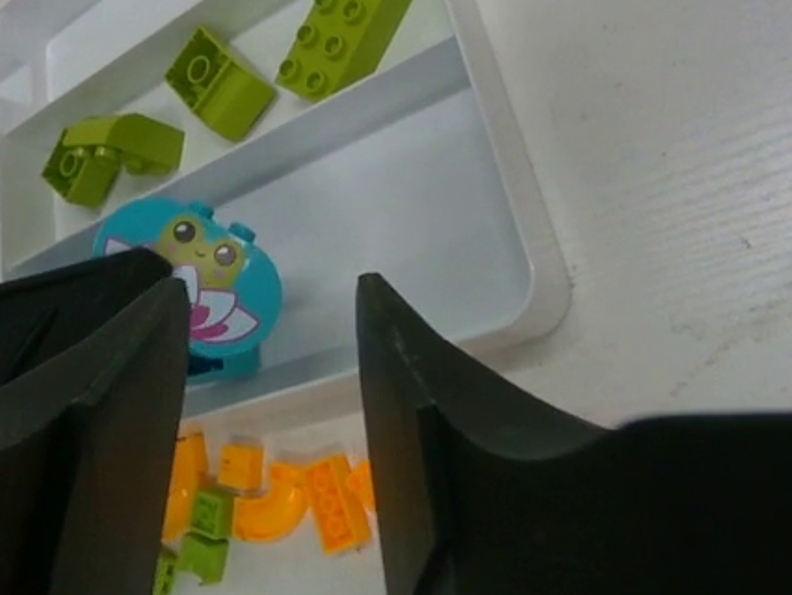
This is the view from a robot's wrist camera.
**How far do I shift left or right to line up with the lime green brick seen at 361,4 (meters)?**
0.031m right.

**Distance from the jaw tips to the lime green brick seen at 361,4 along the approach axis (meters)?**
0.164m.

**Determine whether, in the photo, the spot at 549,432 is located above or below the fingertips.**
Below.

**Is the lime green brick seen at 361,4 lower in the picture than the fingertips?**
No.

